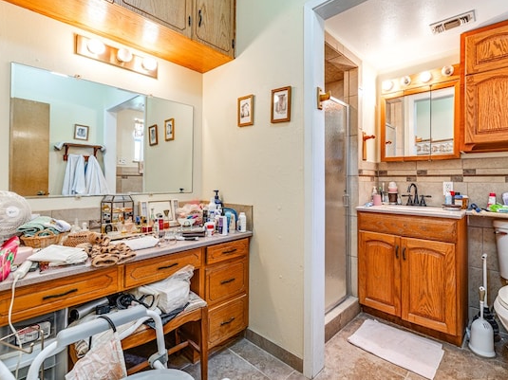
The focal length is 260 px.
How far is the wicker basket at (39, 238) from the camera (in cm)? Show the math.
Opposite edges: (21, 242), (63, 235)
Physical size ≈ 22.3 cm
Size in pixels = √((63 - 21)² + (242 - 235)²) = 43 px
Depth = focal length × physical size / size in pixels = 260 × 22.3 / 43 = 134.8 cm
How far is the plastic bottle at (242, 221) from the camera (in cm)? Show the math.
Opposite edges: (241, 212), (241, 232)
Physical size ≈ 15.3 cm
Size in pixels = 232 - 212 = 20 px
Depth = focal length × physical size / size in pixels = 260 × 15.3 / 20 = 198.9 cm
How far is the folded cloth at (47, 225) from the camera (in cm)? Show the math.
Opposite edges: (17, 229), (71, 227)
Physical size ≈ 29.3 cm
Size in pixels = √((71 - 17)² + (229 - 227)²) = 54 px
Depth = focal length × physical size / size in pixels = 260 × 29.3 / 54 = 141.1 cm
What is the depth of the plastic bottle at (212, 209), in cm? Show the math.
Opposite edges: (212, 197), (212, 221)
Physical size ≈ 18.5 cm
Size in pixels = 221 - 197 = 24 px
Depth = focal length × physical size / size in pixels = 260 × 18.5 / 24 = 200.4 cm
